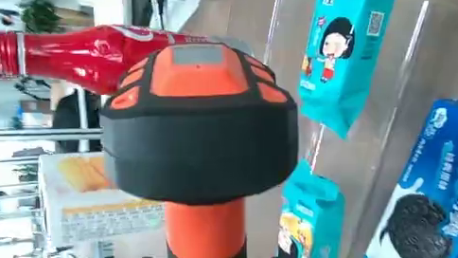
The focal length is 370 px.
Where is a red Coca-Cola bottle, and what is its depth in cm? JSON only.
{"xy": [91, 58], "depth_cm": 24.3}
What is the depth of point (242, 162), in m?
0.086
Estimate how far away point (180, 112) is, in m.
0.082
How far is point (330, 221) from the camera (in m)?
0.286
